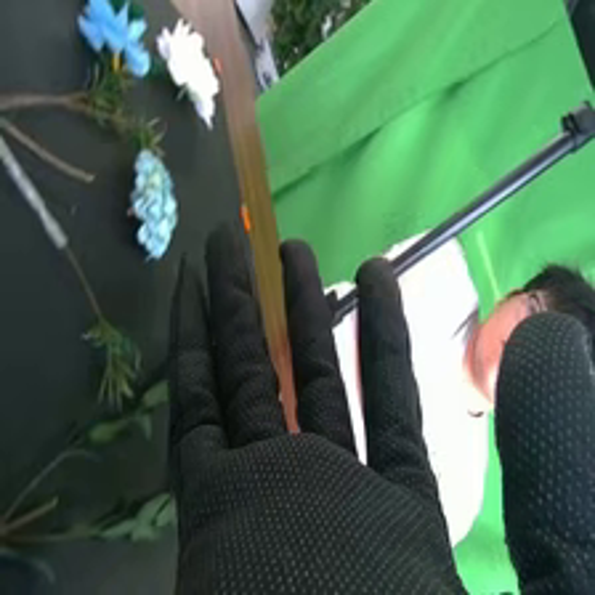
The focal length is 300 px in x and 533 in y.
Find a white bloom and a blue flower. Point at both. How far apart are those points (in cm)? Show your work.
White bloom: at (181, 49), depth ≈ 32.0 cm
Blue flower: at (152, 200), depth ≈ 21.2 cm
Difference in the image plane ≈ 11.3 cm
Depth difference = 32.0 − 21.2 = 10.8 cm
Distance = √(difference in the image plane² + depth difference²) = √(11.3² + 10.8²) = 15.6 cm
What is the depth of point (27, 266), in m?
0.153
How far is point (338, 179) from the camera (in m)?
1.486
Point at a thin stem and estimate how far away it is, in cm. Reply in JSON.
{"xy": [46, 155], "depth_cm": 17.6}
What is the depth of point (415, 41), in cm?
131.8
